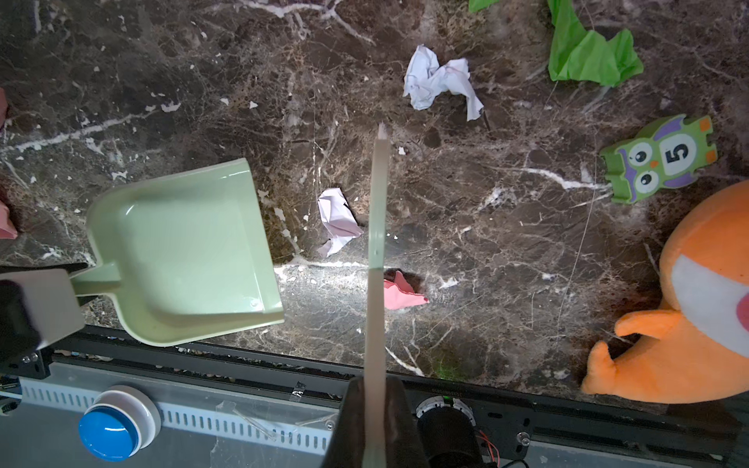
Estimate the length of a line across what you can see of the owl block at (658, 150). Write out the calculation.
Actual span ≈ 5.2 cm
Opposite edges: (649, 125), (671, 188)
Span in the image = √((671 − 649)² + (188 − 125)²) = 67 px
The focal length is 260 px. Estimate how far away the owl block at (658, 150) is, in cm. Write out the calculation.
Depth = focal length × actual span ÷ span in the image = 260 × 5.2 ÷ 67 = 20.2 cm
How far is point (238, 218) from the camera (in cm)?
22.3
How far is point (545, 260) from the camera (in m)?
0.260
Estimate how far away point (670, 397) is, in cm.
23.3
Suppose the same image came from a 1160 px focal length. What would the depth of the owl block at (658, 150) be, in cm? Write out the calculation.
Depth = focal length × actual span ÷ span in the image = 1160 × 5.2 ÷ 67 = 90.0 cm
